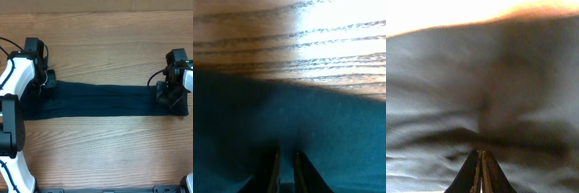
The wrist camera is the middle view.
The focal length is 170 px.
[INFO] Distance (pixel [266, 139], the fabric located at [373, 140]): 71 millimetres.
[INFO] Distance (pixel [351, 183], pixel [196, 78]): 125 millimetres.
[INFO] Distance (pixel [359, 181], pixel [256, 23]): 126 millimetres.
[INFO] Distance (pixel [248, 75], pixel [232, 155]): 55 millimetres.
